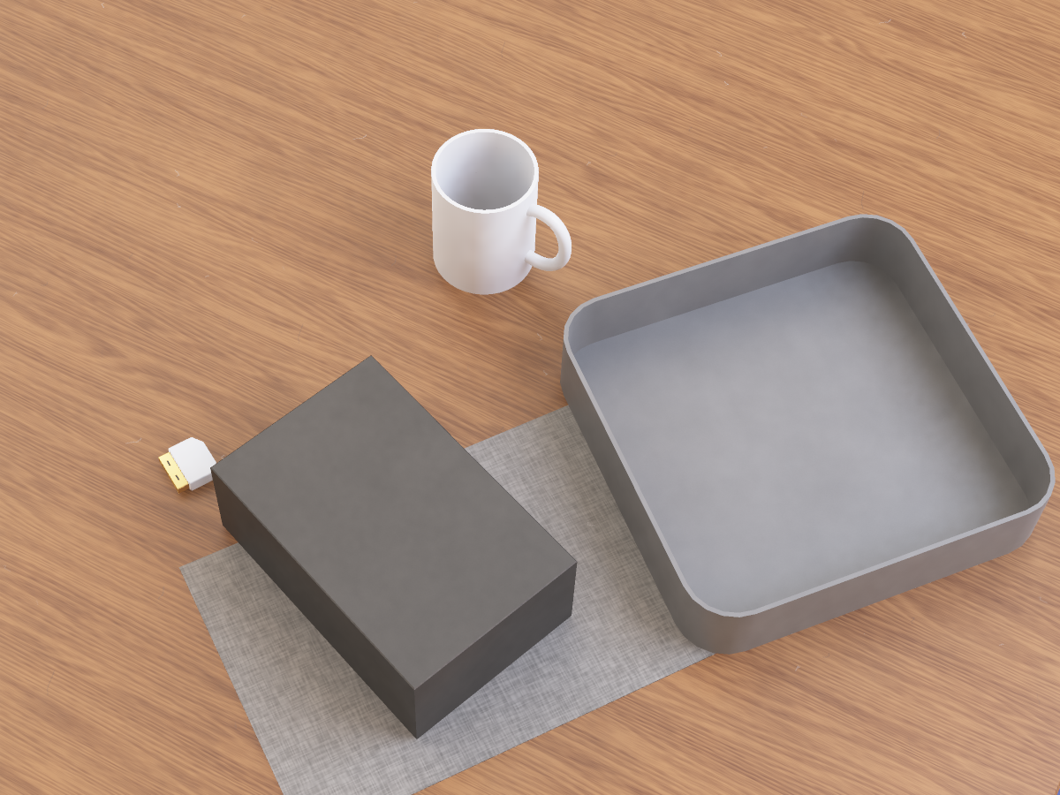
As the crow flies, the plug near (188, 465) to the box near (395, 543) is 0.20 meters.
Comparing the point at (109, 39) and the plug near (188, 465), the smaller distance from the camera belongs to the plug near (188, 465).
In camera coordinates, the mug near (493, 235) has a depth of 1.49 meters.
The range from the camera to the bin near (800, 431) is 1.49 meters.
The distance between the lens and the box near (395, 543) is 1.33 meters.
